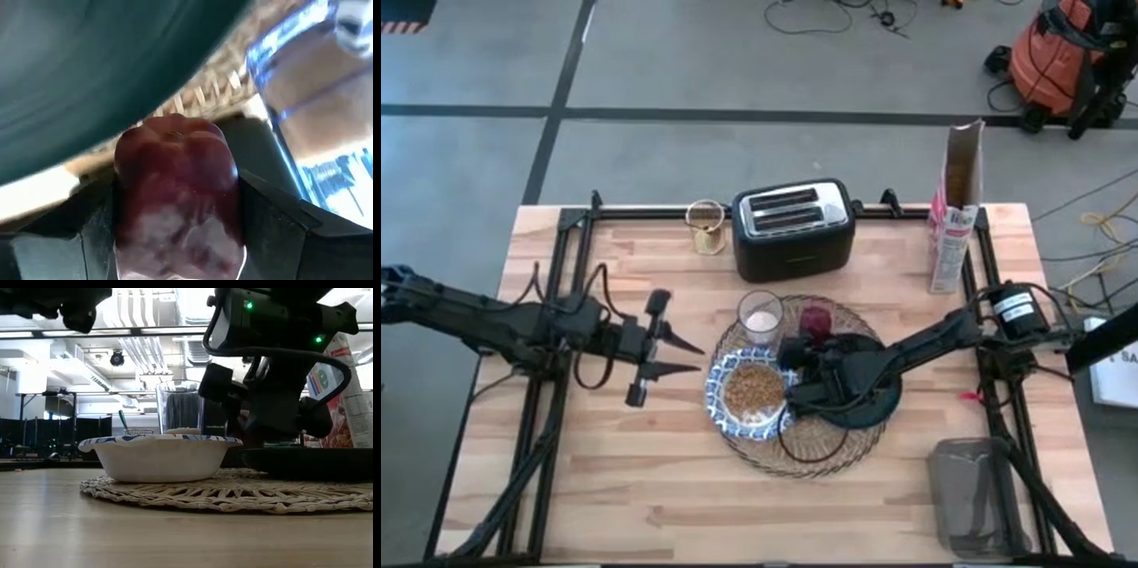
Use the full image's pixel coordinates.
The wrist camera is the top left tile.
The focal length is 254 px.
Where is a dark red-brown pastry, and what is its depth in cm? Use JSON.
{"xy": [175, 179], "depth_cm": 7.8}
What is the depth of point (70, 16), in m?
0.07
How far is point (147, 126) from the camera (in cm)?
9.6
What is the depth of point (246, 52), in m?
0.14
